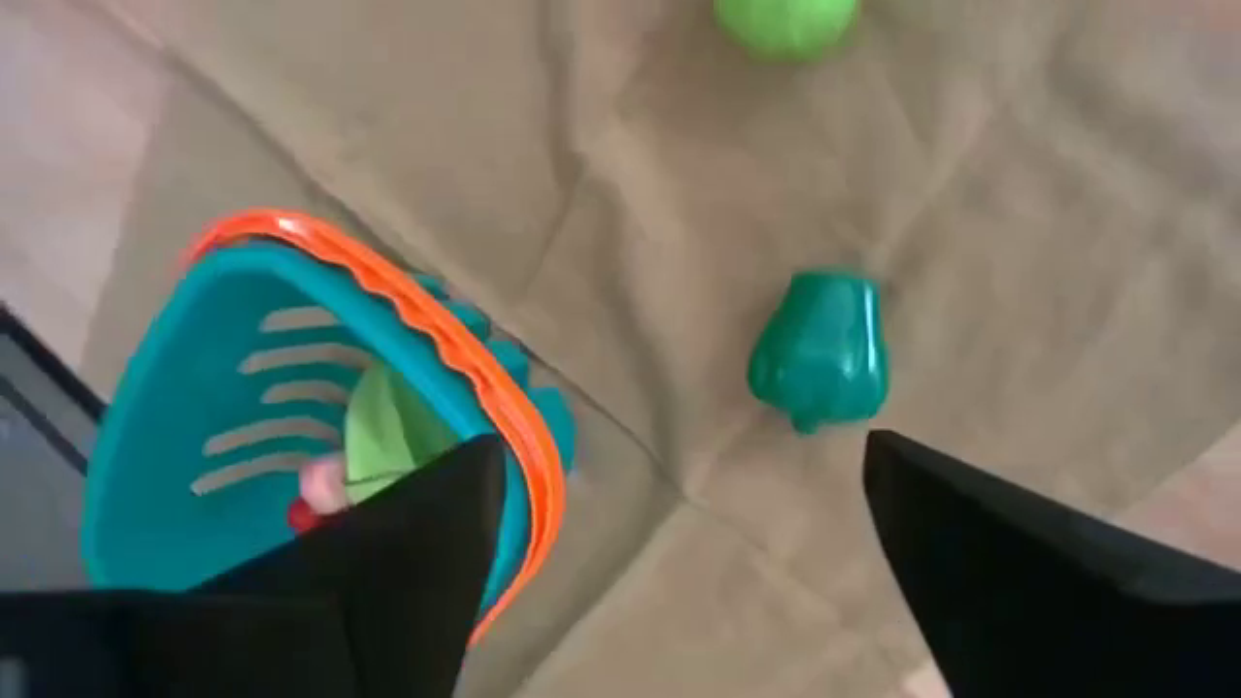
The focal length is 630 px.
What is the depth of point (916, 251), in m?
0.22
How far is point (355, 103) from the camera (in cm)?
29.2
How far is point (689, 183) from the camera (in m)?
0.24
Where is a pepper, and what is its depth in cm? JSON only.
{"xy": [819, 349], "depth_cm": 20.4}
